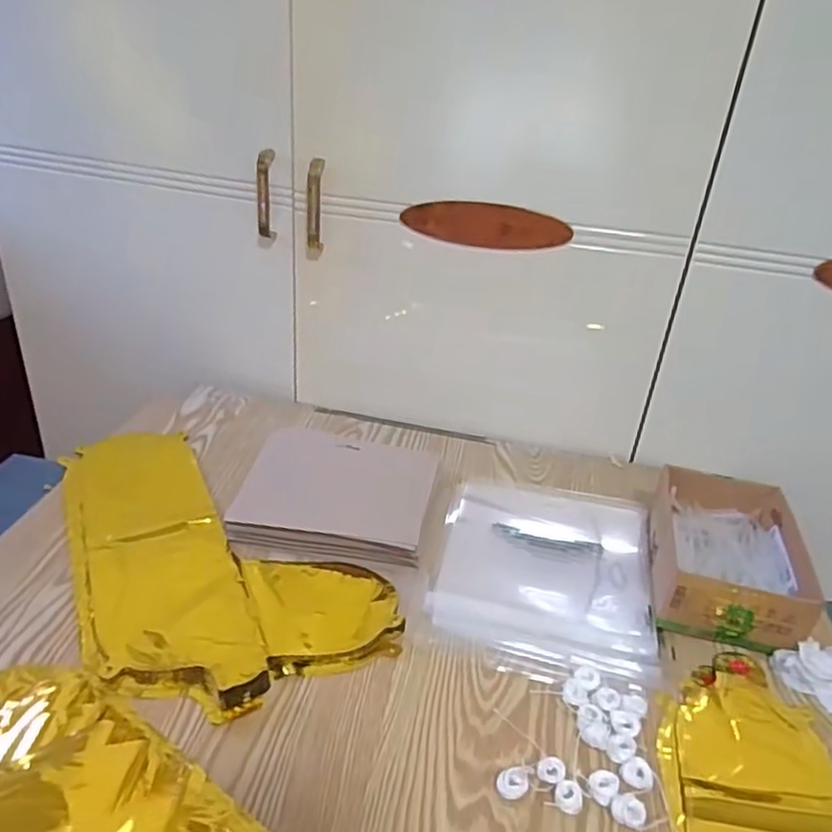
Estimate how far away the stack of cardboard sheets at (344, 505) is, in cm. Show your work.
Edge pixels: (244, 477), (425, 515)
True span: about 19.8 cm
Span in the image = sqrt((425 - 244)^2 + (515 - 477)^2) = 185 px
Focal length: about 670 px
Distance = focal length * true span / span in the image = 670 * 19.8 / 185 = 71.7 cm
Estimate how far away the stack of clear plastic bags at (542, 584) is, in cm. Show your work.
Edge pixels: (425, 599), (650, 598)
True span: about 22.2 cm
Span in the image = sqrt((650 - 425)^2 + (599 - 598)^2) = 225 px
Distance = focal length * true span / span in the image = 670 * 22.2 / 225 = 66.1 cm
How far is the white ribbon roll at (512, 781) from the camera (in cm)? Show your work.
Edge pixels: (495, 783), (530, 783)
True span: about 2.4 cm
Span in the image = 530 - 495 = 35 px
Distance = focal length * true span / span in the image = 670 * 2.4 / 35 = 45.9 cm
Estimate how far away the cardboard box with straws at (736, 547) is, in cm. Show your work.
Edge pixels: (738, 479), (738, 646)
True span: about 16.3 cm
Span in the image = 646 - 479 = 167 px
Distance = focal length * true span / span in the image = 670 * 16.3 / 167 = 65.4 cm
